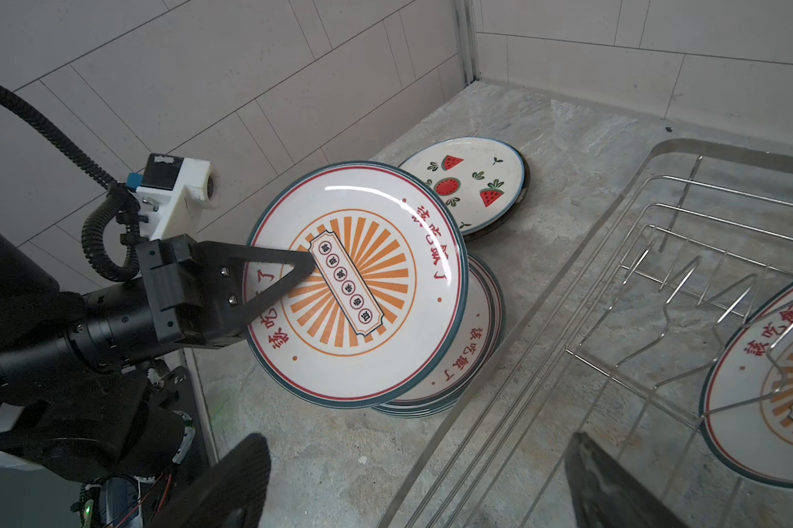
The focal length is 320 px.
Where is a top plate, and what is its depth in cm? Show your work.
Location: (353, 337)
Edges: (357, 407), (358, 162)
Size in the image = √((358 − 357)² + (407 − 162)²) = 245 px
Real size ≈ 18.0 cm
Distance = focal length × real size / size in the image = 320 × 18.0 / 245 = 23.5 cm
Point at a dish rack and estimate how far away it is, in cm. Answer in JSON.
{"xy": [730, 219], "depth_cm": 35.7}
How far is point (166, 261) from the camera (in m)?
0.211
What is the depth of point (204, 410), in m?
0.403
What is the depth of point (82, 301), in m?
0.219
